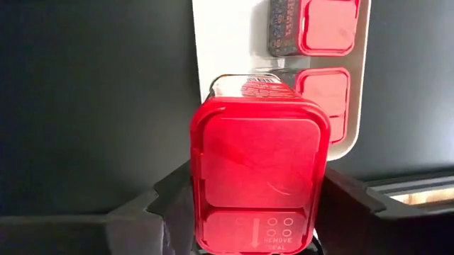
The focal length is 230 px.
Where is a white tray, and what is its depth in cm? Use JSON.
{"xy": [230, 20], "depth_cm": 23.5}
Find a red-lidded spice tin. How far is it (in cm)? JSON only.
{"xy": [313, 25], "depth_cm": 17.2}
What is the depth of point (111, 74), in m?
0.228
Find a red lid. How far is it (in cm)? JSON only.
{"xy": [260, 137], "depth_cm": 7.3}
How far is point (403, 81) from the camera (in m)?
0.293
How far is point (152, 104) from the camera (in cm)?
24.3
